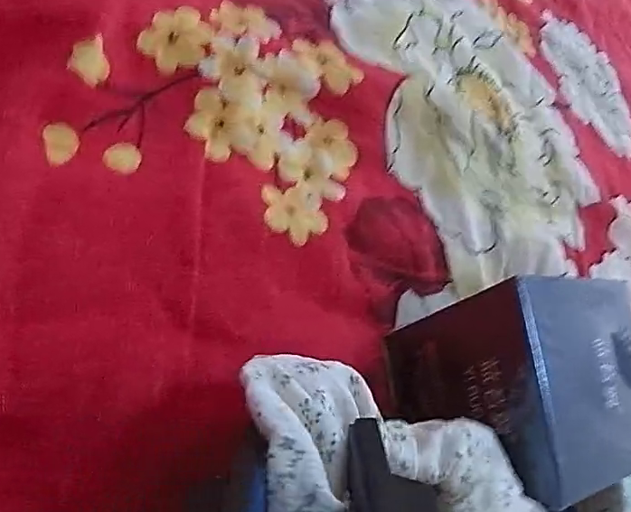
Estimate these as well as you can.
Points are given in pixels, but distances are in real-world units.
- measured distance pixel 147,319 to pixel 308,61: 12.4 cm
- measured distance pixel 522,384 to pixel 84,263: 13.3 cm
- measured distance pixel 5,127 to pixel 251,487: 12.7 cm
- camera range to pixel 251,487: 9.4 cm
